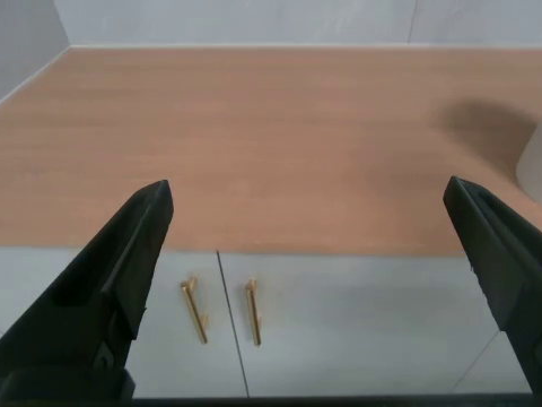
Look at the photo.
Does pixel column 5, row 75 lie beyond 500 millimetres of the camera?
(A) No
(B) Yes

B

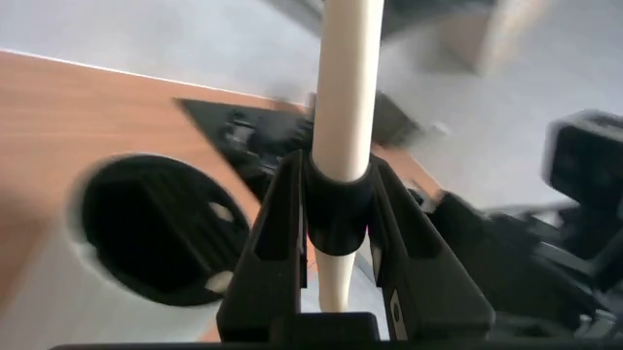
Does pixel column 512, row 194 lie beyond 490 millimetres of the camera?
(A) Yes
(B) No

A

